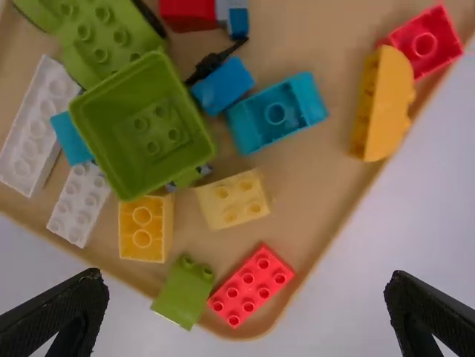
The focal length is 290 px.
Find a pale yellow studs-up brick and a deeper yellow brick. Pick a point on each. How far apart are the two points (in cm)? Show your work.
Pale yellow studs-up brick: at (232, 200), depth ~ 19.1 cm
Deeper yellow brick: at (146, 227), depth ~ 19.9 cm
Offset in the image plane ~ 6.3 cm
Depth offset = 19.9 - 19.1 = 0.8 cm
Distance = sqrt(offset in the image plane**2 + depth offset**2) = sqrt(6.3**2 + 0.8**2) = 6.4 cm
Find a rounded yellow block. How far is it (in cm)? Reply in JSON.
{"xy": [389, 104], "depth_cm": 16.2}
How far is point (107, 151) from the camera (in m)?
0.160
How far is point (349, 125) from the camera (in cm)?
19.6
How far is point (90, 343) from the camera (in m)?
0.086
